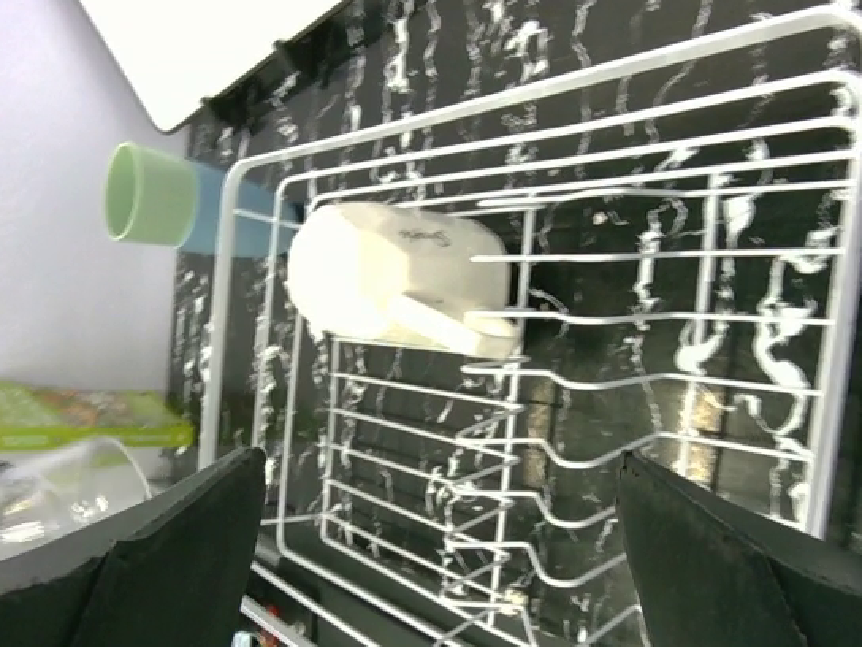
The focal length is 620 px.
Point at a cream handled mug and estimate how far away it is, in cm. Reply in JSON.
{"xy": [382, 273], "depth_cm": 31.9}
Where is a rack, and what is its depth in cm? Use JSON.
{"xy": [780, 148], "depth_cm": 30.0}
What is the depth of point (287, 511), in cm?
58.4
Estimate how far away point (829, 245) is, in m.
0.284
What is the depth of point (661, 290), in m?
0.340
